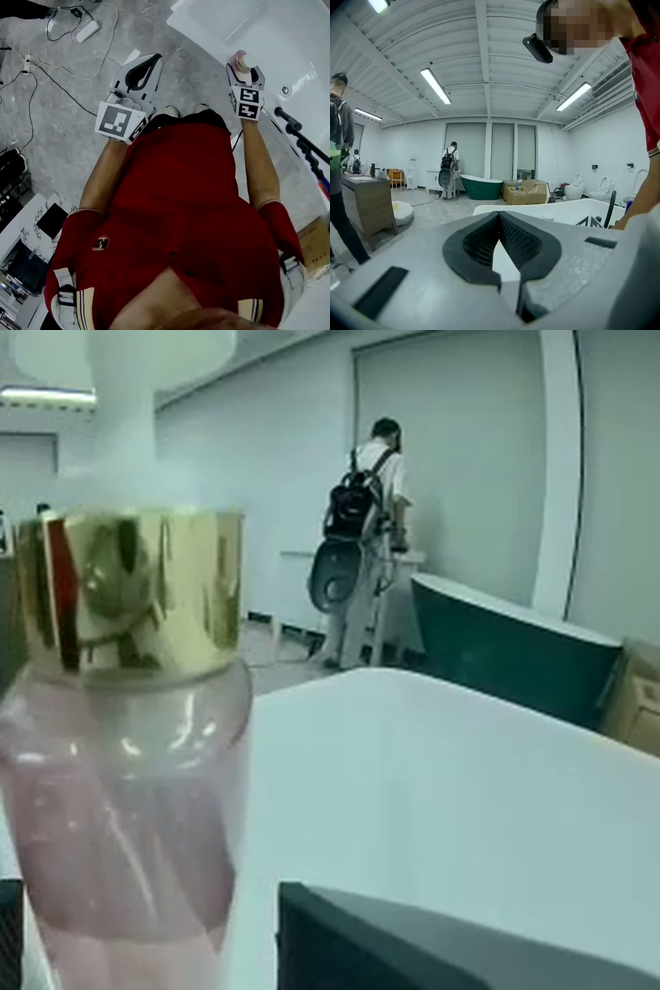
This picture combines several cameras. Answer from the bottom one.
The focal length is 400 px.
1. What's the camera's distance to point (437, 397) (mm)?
3084 millimeters, roughly.
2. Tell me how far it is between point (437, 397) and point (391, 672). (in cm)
That's roughly 315.4 centimeters.
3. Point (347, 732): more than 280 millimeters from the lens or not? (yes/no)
yes
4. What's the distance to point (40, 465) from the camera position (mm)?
It's about 3924 millimeters away.
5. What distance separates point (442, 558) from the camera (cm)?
About 330.2 centimeters.
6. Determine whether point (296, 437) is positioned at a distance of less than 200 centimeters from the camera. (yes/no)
no
